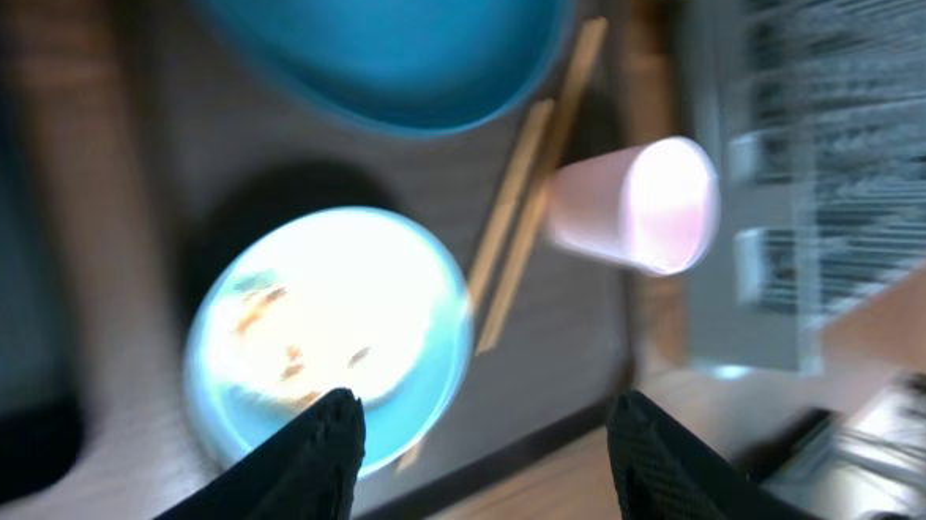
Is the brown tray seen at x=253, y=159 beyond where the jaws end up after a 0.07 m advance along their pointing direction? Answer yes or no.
yes
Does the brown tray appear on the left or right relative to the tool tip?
left
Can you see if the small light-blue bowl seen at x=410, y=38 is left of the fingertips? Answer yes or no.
yes
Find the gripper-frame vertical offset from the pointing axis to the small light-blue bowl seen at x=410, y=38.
0.047 m up
